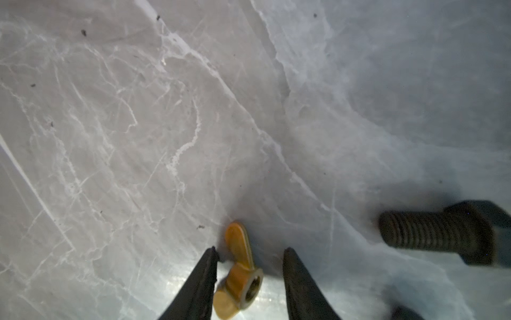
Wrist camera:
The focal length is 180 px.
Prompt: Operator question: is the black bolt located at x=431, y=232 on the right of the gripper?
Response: Yes

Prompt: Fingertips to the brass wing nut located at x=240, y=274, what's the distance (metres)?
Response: Estimated at 0.008 m.

